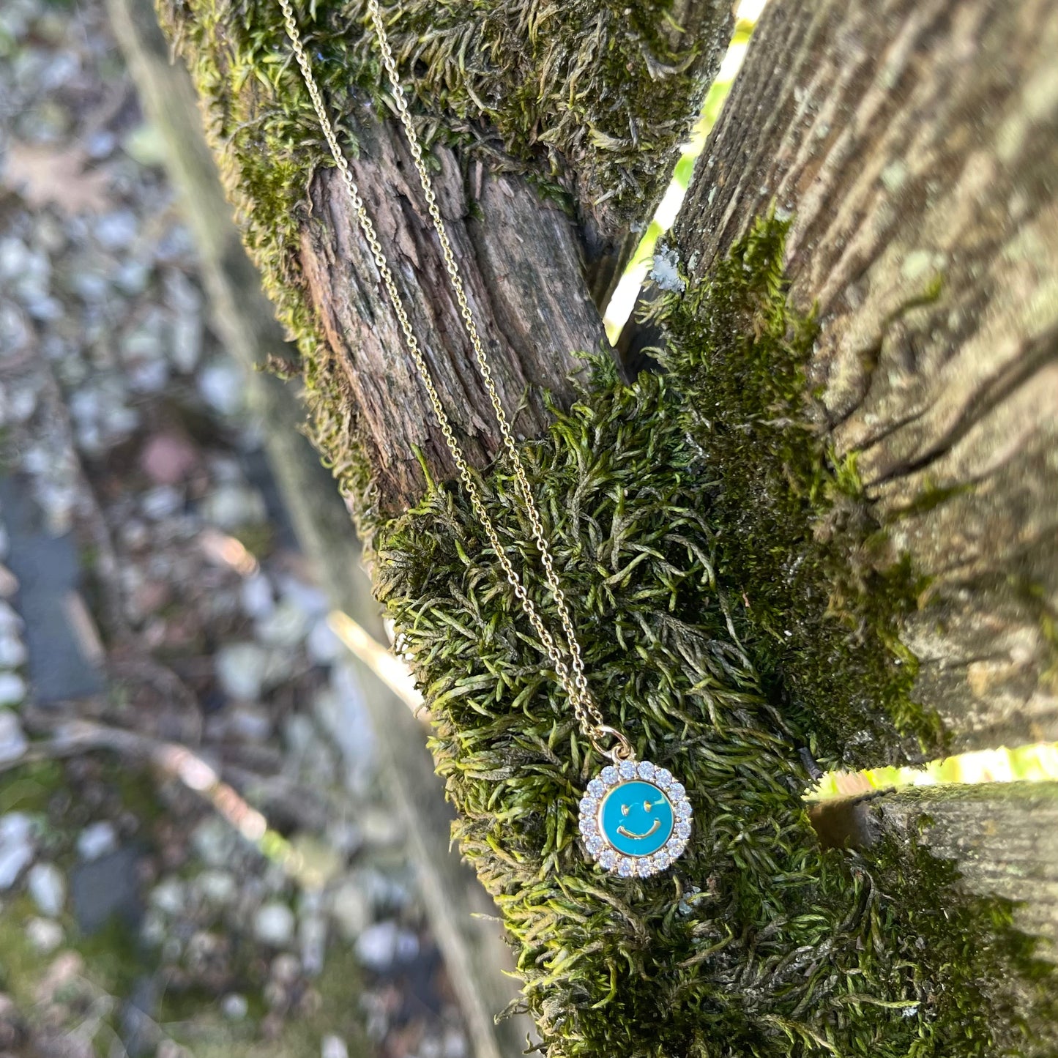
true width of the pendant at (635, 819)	1.2 cm.
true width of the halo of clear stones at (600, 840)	1.2 cm.
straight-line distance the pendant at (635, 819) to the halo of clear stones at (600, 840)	0.5 cm.
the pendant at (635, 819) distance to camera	10.7 cm.
